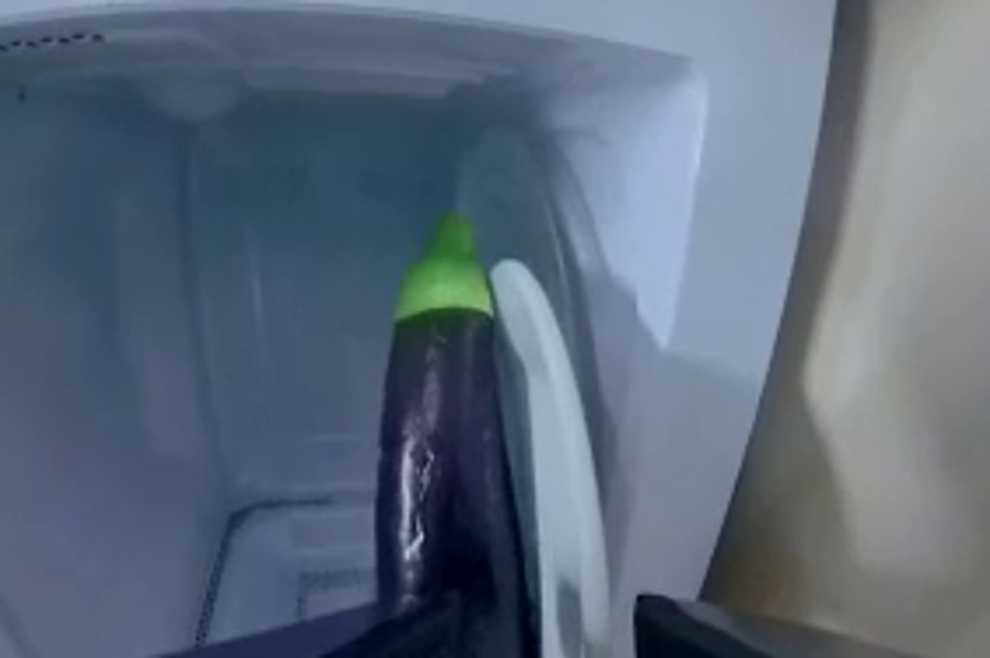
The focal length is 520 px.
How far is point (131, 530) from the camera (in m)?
0.218
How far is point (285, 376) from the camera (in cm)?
35.1
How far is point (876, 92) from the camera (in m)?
0.099
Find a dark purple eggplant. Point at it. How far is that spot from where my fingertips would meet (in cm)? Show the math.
Where the fingertips would meet: pixel (499, 589), depth ~ 10.7 cm
Dark purple eggplant: pixel (442, 456), depth ~ 12.3 cm
Forward = object depth - fingertip depth = 12.3 - 10.7 = 1.6 cm
Right of the fingertips ~ -1.4 cm
Down from the fingertips ~ -2.6 cm
Distance = sqrt(forward**2 + right**2 + down**2) = sqrt(1.6**2 + (-1.4)**2 + (-2.6)**2) = 3.4 cm
